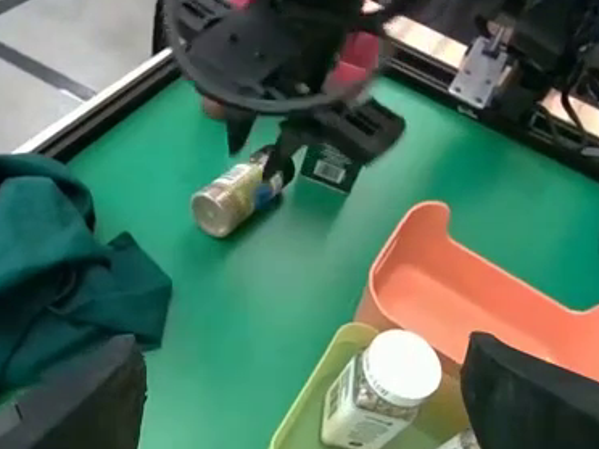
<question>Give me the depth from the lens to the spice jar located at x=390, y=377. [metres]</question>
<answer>0.309</answer>
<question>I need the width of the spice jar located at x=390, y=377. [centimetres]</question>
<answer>5.5</answer>
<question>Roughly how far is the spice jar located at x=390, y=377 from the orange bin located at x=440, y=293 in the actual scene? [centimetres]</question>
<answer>21.5</answer>
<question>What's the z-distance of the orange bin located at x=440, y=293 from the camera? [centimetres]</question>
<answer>49.6</answer>
